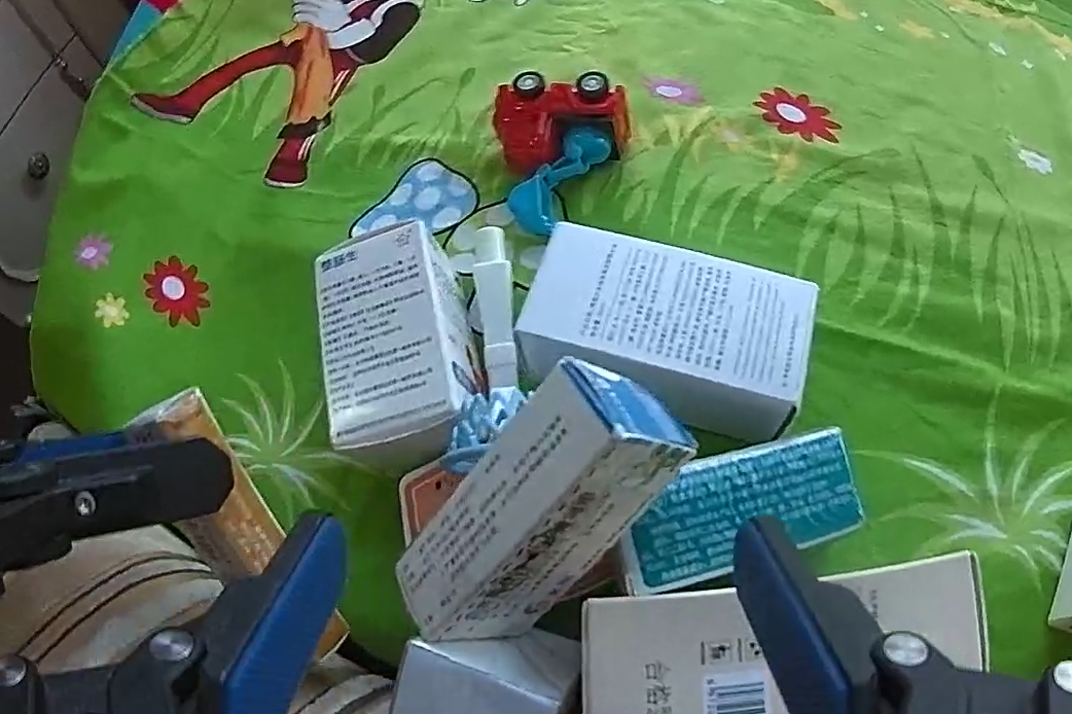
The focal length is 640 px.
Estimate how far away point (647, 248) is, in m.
0.19
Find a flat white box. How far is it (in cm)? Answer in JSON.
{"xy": [667, 337], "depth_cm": 17.3}
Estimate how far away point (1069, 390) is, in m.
0.18
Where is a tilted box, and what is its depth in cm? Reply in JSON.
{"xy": [533, 512], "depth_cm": 12.6}
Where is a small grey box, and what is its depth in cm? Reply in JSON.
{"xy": [476, 713], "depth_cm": 12.9}
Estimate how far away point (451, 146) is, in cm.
26.6
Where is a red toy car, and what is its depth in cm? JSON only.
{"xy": [559, 116], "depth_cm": 23.2}
